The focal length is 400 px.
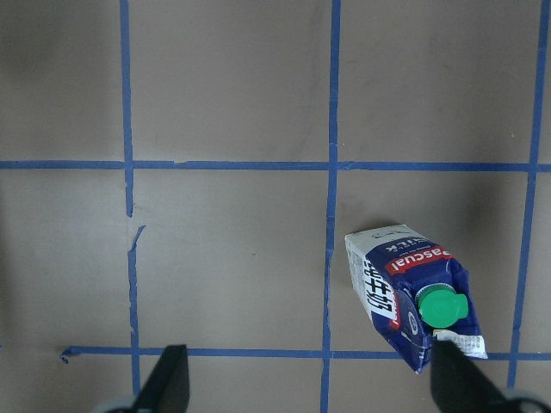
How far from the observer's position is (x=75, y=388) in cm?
51.8

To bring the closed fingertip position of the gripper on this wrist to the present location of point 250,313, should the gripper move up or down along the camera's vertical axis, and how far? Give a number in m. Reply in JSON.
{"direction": "down", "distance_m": 0.076}

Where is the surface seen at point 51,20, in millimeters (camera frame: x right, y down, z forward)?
(-257, -212, 452)

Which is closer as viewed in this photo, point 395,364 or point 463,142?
point 463,142

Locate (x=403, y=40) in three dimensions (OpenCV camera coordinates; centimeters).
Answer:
(14.2, -18.7, 45.0)

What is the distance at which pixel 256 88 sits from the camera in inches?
18.11

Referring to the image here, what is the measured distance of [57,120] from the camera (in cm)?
46.8

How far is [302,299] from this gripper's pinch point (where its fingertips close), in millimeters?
341

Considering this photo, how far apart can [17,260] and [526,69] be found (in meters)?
0.645

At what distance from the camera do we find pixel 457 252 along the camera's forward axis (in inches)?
19.08

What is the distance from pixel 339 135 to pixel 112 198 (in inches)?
11.04

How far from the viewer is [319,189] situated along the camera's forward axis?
0.476 m

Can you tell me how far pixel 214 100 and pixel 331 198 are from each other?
17.8 centimetres

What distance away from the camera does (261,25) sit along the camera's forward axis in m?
0.450

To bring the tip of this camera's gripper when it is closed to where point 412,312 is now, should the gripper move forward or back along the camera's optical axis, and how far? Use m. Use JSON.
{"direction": "forward", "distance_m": 0.144}

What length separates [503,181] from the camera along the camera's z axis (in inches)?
18.56

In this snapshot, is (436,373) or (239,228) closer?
(436,373)

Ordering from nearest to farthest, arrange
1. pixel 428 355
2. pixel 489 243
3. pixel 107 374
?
pixel 428 355
pixel 489 243
pixel 107 374

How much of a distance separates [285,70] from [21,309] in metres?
0.441

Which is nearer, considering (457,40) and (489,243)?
(457,40)

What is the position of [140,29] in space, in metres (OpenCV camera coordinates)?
(-0.155, -0.200, 0.452)

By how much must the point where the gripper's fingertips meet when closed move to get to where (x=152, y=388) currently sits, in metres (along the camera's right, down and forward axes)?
(-0.047, -0.005, -0.045)

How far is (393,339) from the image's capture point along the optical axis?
0.338 meters

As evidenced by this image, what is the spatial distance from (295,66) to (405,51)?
125 millimetres

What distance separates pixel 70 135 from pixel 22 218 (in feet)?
0.393

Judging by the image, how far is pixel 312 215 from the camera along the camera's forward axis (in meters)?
0.481

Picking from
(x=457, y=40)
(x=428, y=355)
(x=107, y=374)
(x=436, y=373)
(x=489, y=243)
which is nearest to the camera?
(x=436, y=373)
